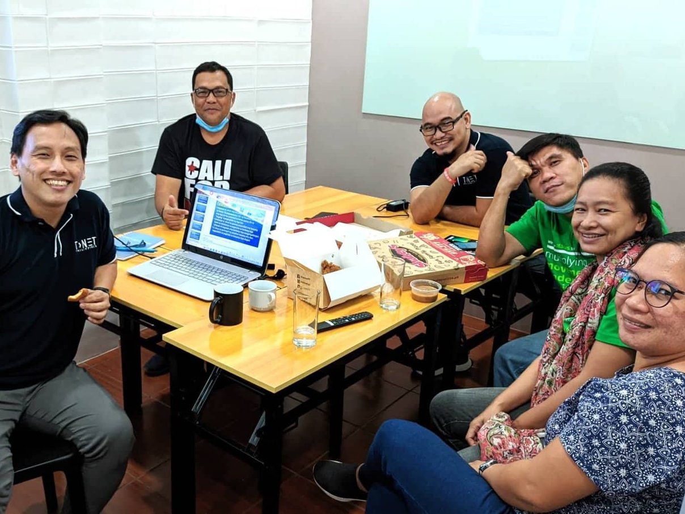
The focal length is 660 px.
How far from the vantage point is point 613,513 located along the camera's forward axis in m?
1.32

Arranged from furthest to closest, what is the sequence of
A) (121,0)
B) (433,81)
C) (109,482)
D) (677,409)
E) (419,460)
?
(433,81)
(121,0)
(109,482)
(419,460)
(677,409)

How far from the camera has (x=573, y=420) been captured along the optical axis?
4.27ft

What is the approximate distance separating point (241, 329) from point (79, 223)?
1.95 feet

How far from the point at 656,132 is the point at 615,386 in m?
2.39

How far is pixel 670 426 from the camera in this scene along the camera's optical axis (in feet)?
3.97

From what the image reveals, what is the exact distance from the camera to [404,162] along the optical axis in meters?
4.08

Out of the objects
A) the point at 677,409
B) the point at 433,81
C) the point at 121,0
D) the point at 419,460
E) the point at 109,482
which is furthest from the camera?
the point at 433,81

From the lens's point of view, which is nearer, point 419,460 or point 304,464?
point 419,460

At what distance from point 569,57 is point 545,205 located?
4.40 feet

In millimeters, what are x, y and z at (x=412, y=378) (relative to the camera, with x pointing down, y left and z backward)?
(594, -341, -3240)

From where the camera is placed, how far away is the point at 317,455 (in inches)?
102

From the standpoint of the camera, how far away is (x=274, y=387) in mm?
1646

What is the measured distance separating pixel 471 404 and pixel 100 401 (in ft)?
3.77

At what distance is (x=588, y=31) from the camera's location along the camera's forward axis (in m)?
3.33

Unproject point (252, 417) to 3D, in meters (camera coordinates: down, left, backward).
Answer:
(0.69, 0.39, -2.82)

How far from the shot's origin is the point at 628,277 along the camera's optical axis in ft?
4.72

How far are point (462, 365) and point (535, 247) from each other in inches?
36.9

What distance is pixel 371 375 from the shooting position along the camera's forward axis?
324cm

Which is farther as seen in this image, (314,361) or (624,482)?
(314,361)

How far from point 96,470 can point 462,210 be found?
1939mm

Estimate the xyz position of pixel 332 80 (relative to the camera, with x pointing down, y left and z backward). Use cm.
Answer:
(-114, 7, -427)
